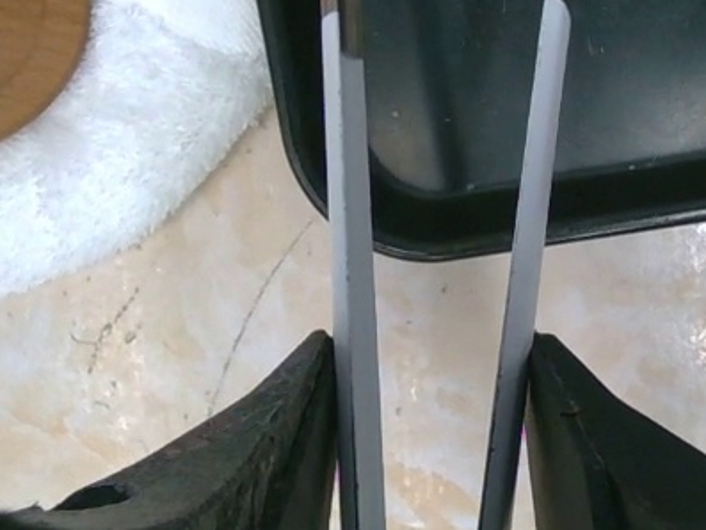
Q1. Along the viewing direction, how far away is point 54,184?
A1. 22.3 cm

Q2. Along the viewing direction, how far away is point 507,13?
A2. 21.0 cm

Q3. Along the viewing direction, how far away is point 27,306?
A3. 25.5 cm

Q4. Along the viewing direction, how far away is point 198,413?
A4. 24.8 cm

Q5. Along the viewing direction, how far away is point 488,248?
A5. 19.8 cm

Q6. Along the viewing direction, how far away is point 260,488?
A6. 8.2 cm

